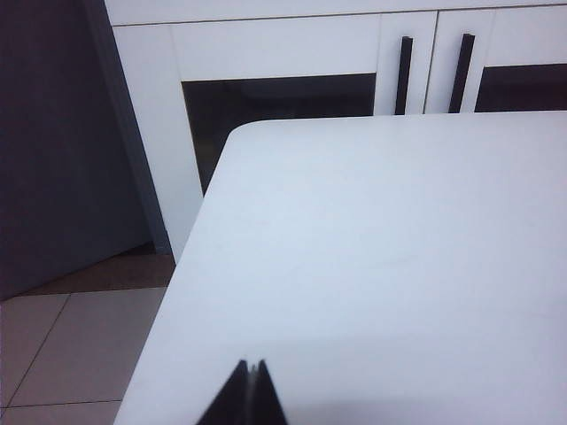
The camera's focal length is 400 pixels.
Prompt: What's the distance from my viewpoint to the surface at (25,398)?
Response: Approximately 108.2 centimetres.

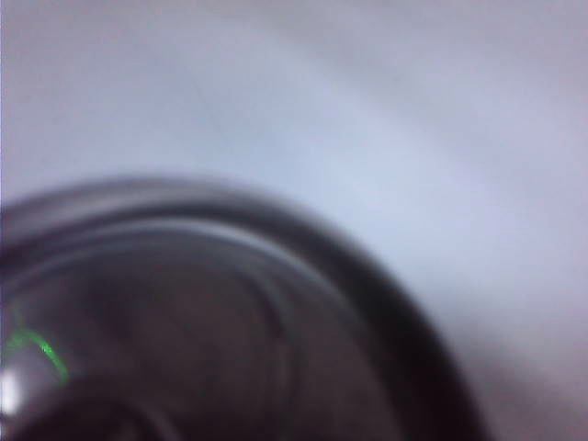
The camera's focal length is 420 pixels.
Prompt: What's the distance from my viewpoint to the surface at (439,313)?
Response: Approximately 15.3 centimetres.

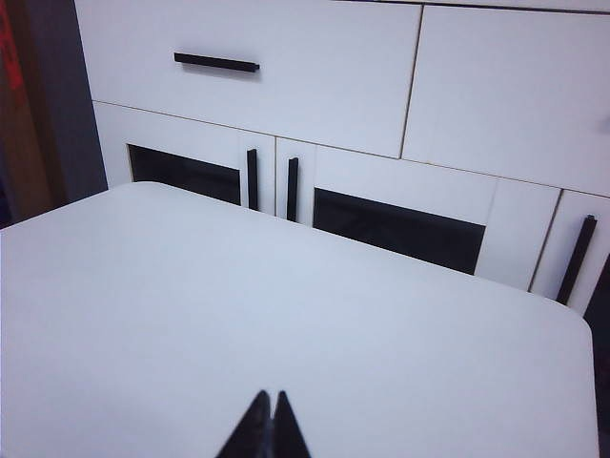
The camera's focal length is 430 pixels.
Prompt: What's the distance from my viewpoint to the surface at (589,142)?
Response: Approximately 49.2 centimetres.

